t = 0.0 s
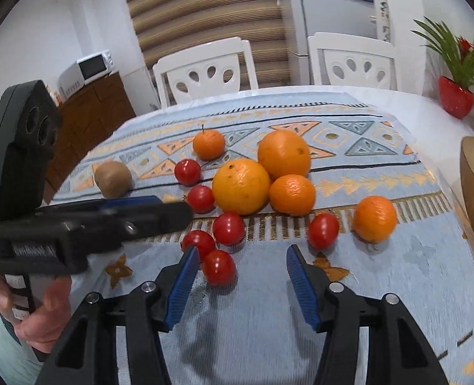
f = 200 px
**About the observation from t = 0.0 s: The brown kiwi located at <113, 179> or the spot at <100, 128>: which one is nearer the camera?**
brown kiwi located at <113, 179>

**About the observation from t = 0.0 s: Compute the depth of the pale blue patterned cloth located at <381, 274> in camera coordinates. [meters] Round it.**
0.12

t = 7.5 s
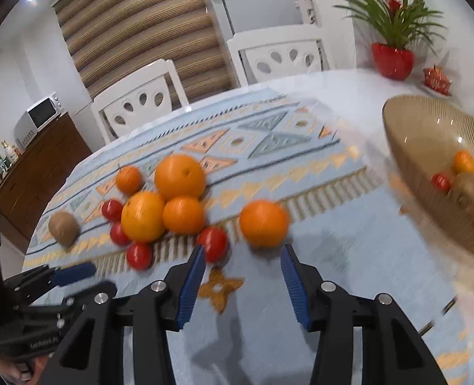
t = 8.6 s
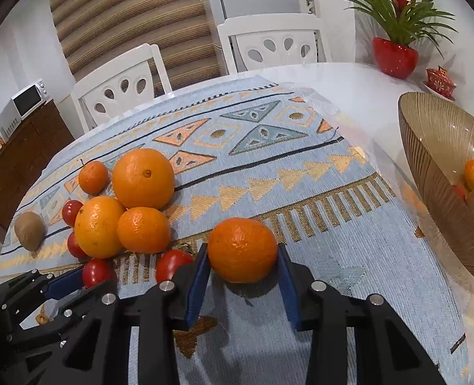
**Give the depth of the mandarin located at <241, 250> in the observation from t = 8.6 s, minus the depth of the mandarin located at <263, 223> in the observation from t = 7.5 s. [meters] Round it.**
-0.05

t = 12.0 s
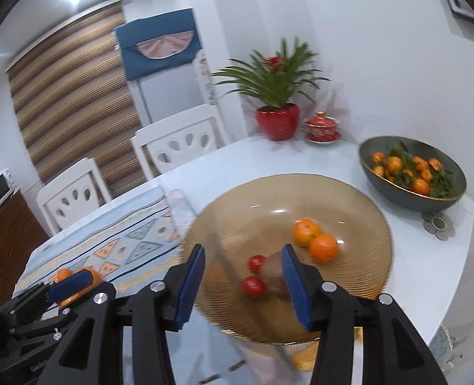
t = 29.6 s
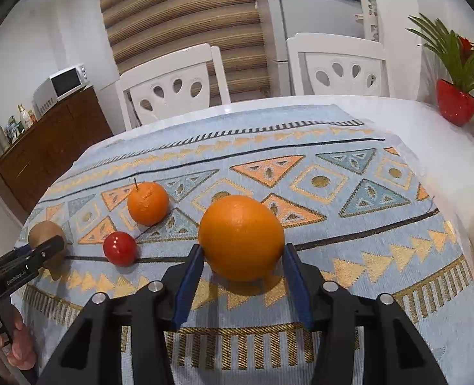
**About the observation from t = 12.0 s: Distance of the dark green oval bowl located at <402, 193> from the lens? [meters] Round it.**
0.23

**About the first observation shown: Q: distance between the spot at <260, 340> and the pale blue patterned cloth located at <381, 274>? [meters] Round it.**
0.11

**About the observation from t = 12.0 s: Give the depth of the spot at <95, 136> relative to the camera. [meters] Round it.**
1.44

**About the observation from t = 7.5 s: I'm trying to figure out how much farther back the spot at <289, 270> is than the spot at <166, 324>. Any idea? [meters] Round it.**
0.04

